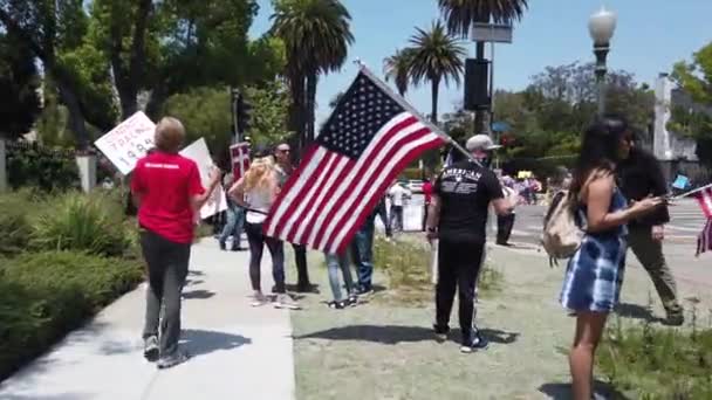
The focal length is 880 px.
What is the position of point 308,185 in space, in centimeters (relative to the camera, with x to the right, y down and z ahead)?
(-38, -12, 708)

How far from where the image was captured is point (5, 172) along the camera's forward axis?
1873cm

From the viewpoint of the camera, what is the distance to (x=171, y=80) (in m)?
28.3

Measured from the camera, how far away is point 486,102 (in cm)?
1334

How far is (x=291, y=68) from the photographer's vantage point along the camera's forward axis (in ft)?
166

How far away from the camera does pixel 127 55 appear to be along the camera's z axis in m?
28.6

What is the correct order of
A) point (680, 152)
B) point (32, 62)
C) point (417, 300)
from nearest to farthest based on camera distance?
point (417, 300), point (32, 62), point (680, 152)

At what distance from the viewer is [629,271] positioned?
12.8 meters

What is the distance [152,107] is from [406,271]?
1836cm

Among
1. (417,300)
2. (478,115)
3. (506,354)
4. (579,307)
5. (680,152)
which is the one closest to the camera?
(579,307)

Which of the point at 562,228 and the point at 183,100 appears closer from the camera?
the point at 562,228

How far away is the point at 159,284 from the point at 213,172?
1.75 m

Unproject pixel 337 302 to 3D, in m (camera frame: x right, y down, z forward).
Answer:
(-0.19, 1.05, 9.02)

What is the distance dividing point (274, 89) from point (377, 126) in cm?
4896

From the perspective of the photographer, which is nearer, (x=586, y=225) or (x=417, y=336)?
(x=586, y=225)

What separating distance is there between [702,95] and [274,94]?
26593 millimetres

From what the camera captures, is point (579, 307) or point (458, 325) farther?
point (458, 325)

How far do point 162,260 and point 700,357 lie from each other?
4.04 meters

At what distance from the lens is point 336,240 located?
23.7 ft

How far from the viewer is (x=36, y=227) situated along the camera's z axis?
1074 cm

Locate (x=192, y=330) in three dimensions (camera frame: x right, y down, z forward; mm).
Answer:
(-1446, 1156, 7789)

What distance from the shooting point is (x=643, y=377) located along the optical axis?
6141mm

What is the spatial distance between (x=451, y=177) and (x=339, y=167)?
90 cm
